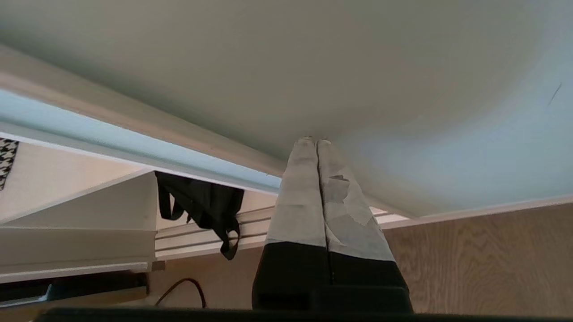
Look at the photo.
depth of pixel 101,145	19.3 centimetres
d(pixel 101,145, pixel 184,275)	100.9 centimetres
depth reading for pixel 429,249	70.8 centimetres
pixel 157,297 z-depth	110.4 centimetres
pixel 10,124 distance from pixel 27,177	60.8 centimetres
nearer the camera, pixel 152,284 or pixel 27,177	pixel 27,177
range to pixel 10,124	16.2 centimetres
